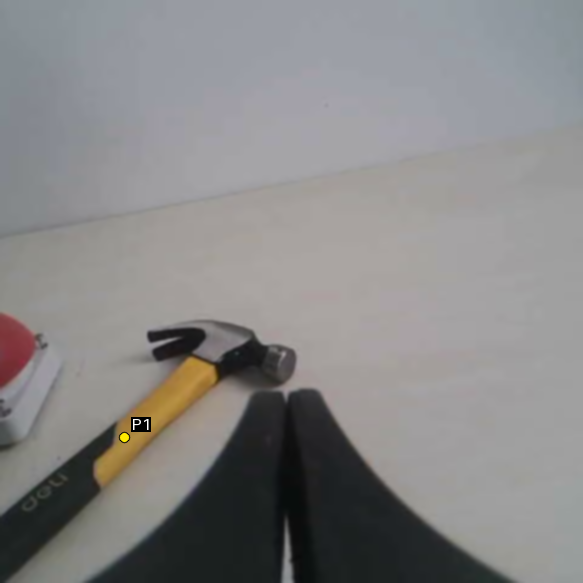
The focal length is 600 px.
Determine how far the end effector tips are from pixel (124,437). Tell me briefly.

Pixel (124,437) lies roughly 264 millimeters from the fingertips.

